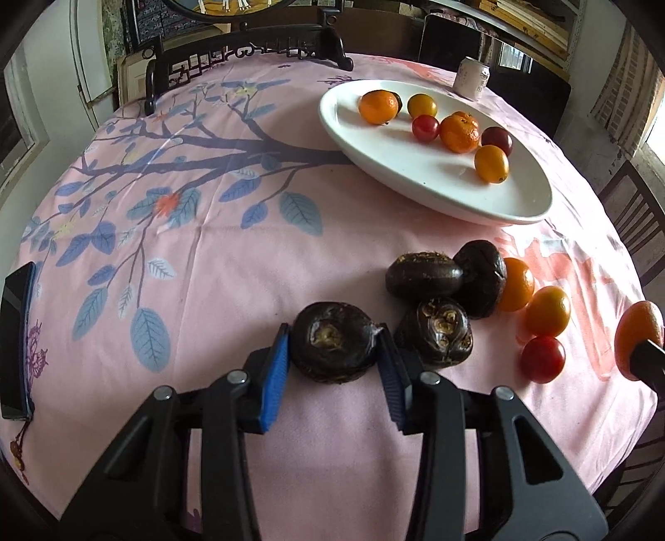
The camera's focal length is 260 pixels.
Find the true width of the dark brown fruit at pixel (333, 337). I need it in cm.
3.8 cm

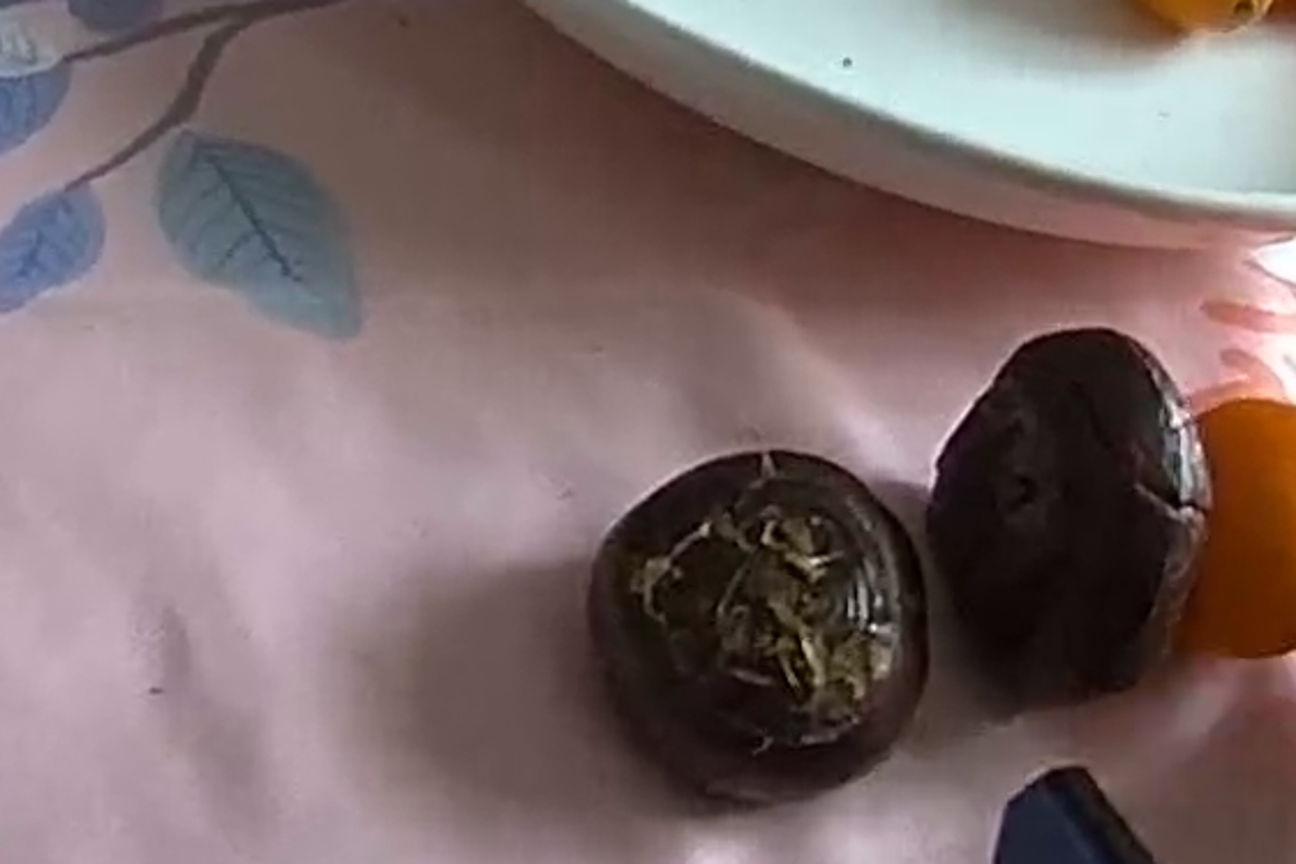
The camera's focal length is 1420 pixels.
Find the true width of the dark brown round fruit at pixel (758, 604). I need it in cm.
3.9 cm

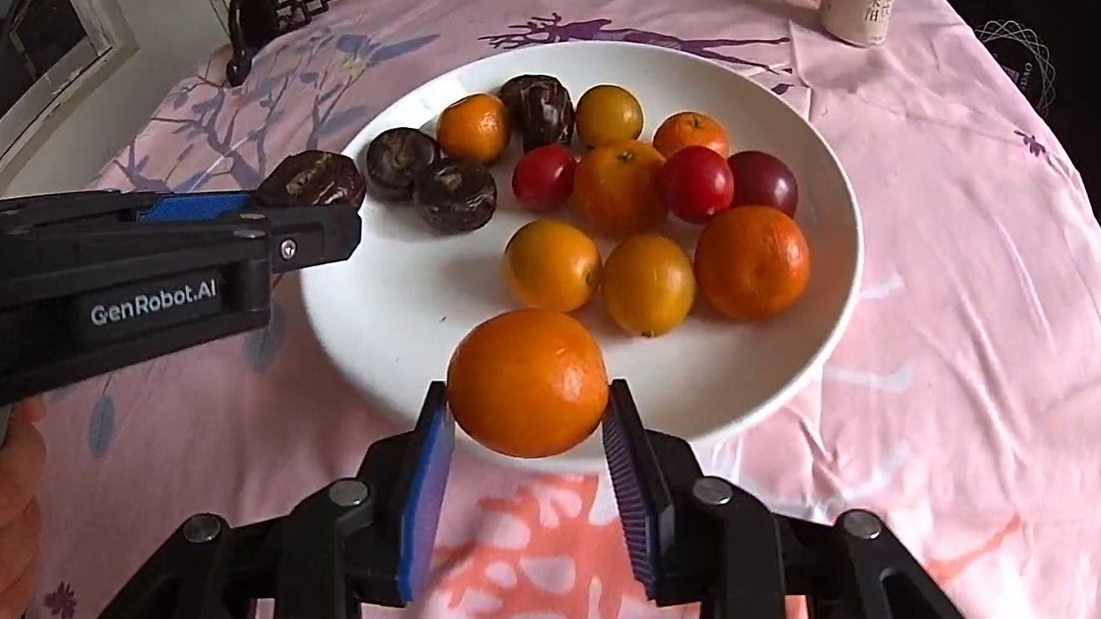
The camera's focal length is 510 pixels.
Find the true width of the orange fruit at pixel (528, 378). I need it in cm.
3.7 cm

